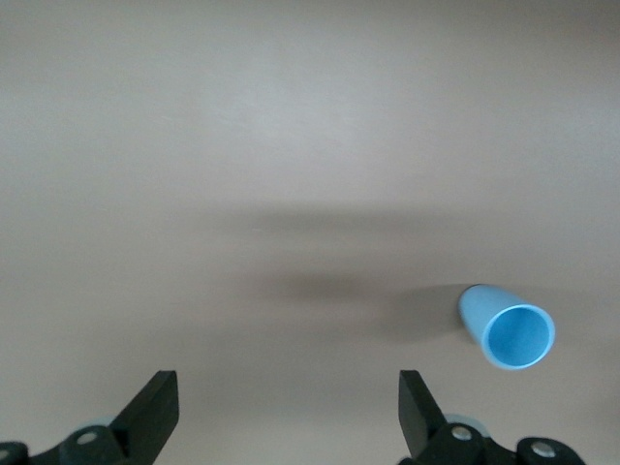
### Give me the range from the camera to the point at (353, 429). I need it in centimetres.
55.4 centimetres

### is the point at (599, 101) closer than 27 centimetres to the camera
no

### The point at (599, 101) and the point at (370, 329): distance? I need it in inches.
15.6 inches

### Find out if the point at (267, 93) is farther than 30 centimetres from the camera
yes

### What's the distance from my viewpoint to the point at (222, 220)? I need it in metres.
0.477 metres

